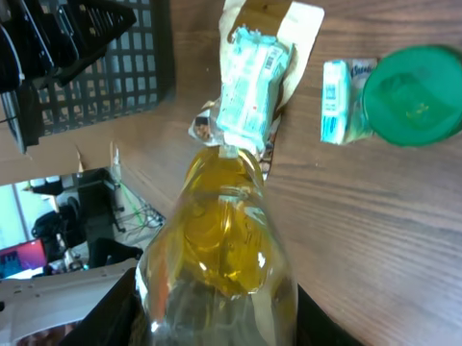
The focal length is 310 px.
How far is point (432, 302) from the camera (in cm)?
29.8
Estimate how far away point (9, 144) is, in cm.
81.1
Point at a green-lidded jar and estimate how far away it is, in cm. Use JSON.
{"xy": [437, 86], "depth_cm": 18.8}
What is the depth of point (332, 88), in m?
0.280
